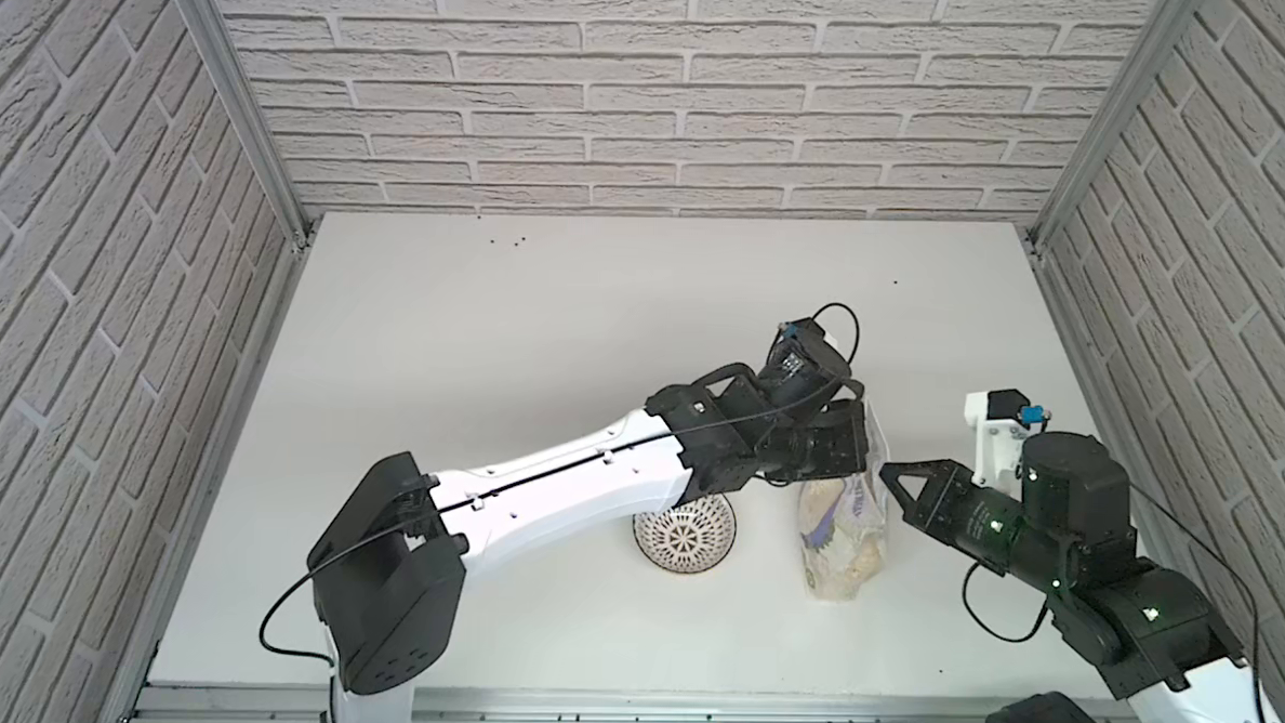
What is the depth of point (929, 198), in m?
1.21
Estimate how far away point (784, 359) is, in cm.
59.7
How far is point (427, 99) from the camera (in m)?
1.08
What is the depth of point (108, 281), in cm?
81.4
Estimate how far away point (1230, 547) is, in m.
0.88
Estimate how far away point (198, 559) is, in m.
0.89
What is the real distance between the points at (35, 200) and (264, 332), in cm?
46.1
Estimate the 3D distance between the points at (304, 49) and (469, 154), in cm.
25.5
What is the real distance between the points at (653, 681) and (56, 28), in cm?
87.3
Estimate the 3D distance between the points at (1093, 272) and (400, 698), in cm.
107.7
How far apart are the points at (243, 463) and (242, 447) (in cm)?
2.9
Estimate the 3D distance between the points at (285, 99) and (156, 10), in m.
0.20
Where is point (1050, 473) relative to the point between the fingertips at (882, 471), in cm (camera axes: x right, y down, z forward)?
5.8, -4.0, -19.8
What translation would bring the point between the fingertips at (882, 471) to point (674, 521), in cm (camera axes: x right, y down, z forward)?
-19.3, 9.0, 15.0
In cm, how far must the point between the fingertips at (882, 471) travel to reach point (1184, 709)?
30.8
